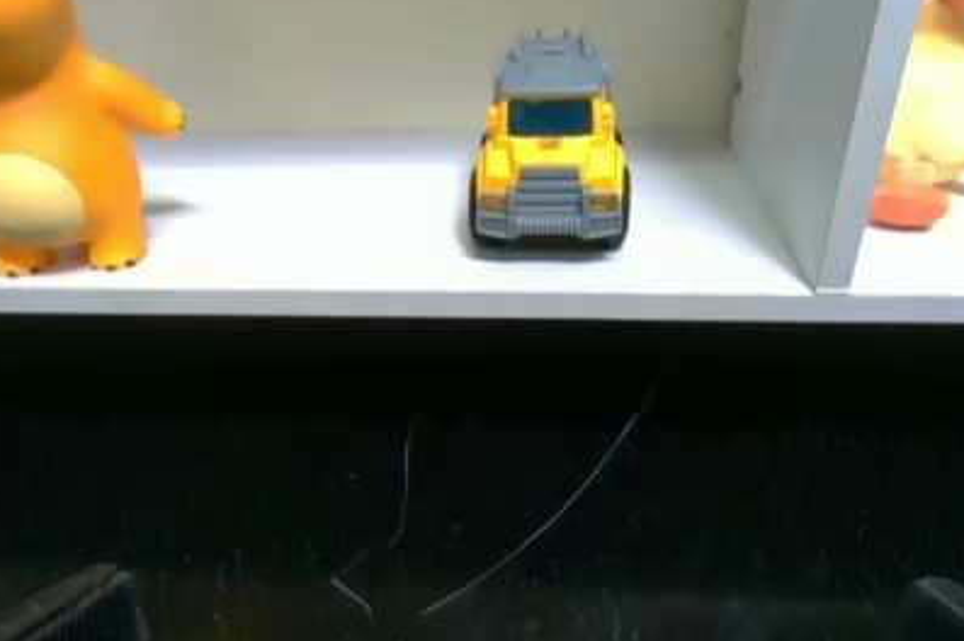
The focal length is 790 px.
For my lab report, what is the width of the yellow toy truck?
5.5cm
